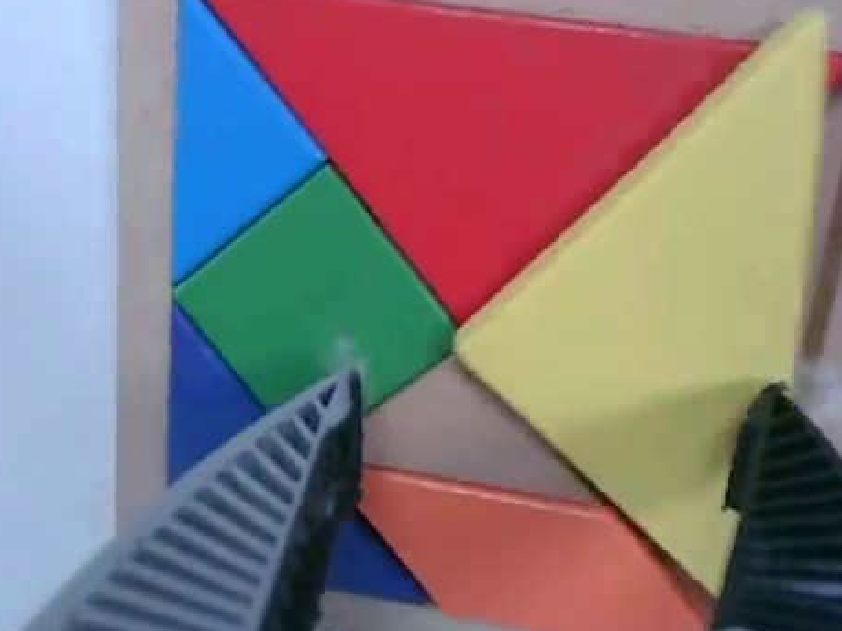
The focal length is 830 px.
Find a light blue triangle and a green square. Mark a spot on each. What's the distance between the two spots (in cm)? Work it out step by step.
Light blue triangle: pixel (232, 149), depth ≈ 13.0 cm
Green square: pixel (314, 294), depth ≈ 13.3 cm
Offset across the image ≈ 2.6 cm
Depth offset = 13.3 - 13.0 = 0.3 cm
Distance = sqrt(offset across the image^2 + depth offset^2) = sqrt(2.6^2 + 0.3^2) = 2.6 cm
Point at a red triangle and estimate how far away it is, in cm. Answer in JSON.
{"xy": [466, 109], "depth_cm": 12.4}
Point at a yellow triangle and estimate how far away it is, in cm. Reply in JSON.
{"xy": [659, 329], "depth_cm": 12.4}
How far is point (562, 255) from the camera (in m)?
0.122
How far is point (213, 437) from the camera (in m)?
0.142
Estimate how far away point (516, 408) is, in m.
0.129
